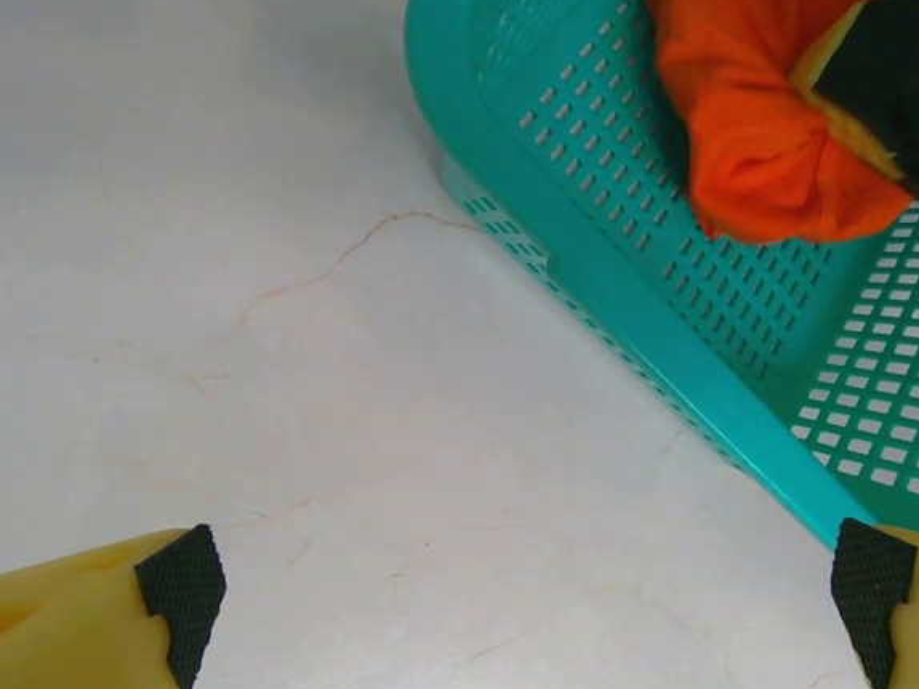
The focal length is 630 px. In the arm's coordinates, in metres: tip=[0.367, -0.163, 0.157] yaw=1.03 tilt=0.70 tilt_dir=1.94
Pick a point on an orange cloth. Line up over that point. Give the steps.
Orange cloth: pixel (738, 8)
Spot straight below the gripper: (337, 459)
Gap right in the picture ≈ 0.140 m
Gap up in the picture ≈ 0.169 m
Picture right, in the arm's axes = (cos(yaw), sin(yaw)) = (cos(1.03), sin(1.03)) = (0.515, 0.857)
Picture up, in the arm's axes = (-sin(yaw), cos(yaw)) = (-0.857, 0.515)
Move = gap right × picture right + gap up × picture up = 0.140 × (0.515, 0.857) + 0.169 × (-0.857, 0.515) = (-0.073, 0.207) m
Target = tip + move = (0.367, -0.163) + (-0.073, 0.207) = (0.294, 0.044) m
Length of the move = √((-0.073)² + 0.207²) = 0.219 m
Lined up to begin with (within 0.02 m)? 0.219 ≥ 0.02, so no
